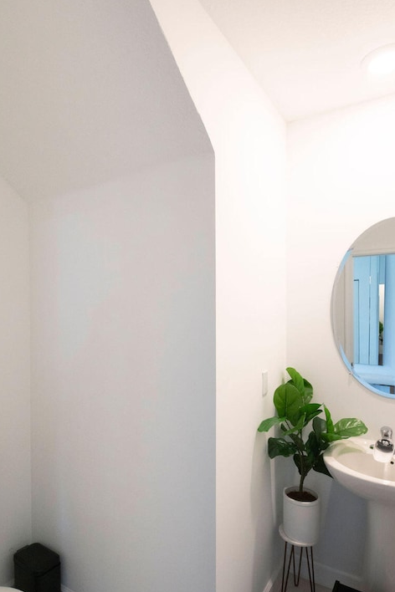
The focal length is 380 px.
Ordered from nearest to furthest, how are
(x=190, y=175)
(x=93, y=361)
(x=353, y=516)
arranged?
(x=190, y=175)
(x=93, y=361)
(x=353, y=516)

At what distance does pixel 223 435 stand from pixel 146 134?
117 centimetres

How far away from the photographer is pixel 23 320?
1.95 meters

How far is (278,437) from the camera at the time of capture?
203 centimetres

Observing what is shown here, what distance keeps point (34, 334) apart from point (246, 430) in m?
1.17

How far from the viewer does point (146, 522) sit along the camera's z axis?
5.15ft

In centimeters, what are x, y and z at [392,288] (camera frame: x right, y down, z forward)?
(96, -4, 193)

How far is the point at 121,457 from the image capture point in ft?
5.38

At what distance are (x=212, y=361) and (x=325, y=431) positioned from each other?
2.95 feet

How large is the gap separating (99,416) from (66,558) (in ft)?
2.56

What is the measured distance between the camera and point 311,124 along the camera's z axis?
2120 millimetres

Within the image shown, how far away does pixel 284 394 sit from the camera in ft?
6.23

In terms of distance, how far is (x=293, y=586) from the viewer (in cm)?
209

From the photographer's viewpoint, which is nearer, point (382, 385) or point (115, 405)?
point (115, 405)

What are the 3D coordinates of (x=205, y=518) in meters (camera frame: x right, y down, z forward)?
(0.03, 0.82, 1.42)

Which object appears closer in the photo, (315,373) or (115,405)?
(115,405)

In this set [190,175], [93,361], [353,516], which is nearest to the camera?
[190,175]

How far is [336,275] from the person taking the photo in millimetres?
2069

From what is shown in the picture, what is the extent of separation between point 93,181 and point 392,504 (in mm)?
1891

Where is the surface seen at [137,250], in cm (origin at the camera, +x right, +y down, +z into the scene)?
(-25, -19, 156)

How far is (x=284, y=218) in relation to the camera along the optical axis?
2.16 meters

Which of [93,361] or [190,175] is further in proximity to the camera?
[93,361]

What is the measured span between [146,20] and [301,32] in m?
0.72
